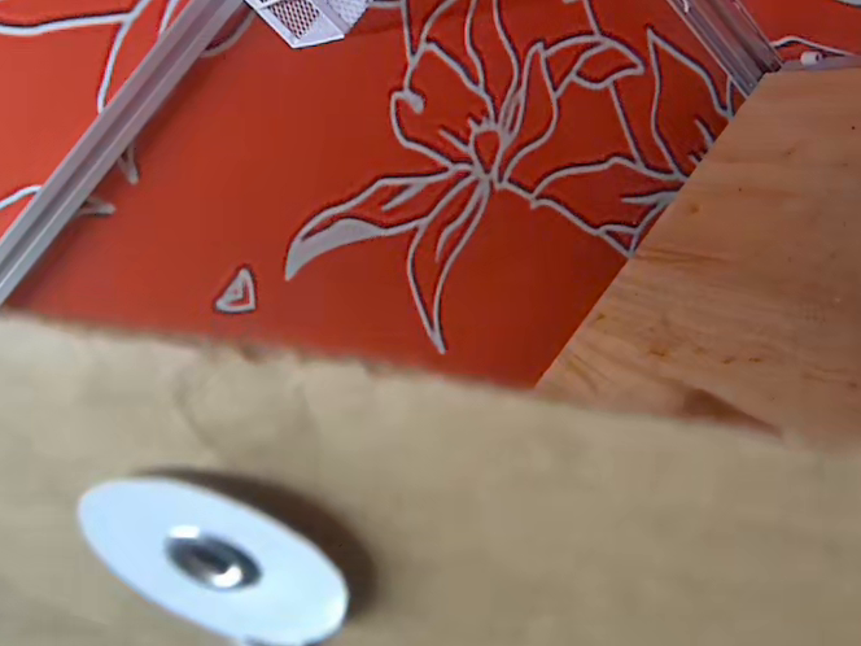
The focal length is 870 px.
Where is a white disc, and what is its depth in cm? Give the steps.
Pixel: (197, 550)
Endpoints: (79, 503), (343, 617)
Size in pixels = sqrt((343 - 79)^2 + (617 - 503)^2) = 288 px
Real size ≈ 2.5 cm
Depth = focal length * real size / size in pixels = 870 * 2.5 / 288 = 7.6 cm
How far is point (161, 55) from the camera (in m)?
0.695
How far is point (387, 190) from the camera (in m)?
0.784
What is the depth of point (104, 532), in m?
0.080
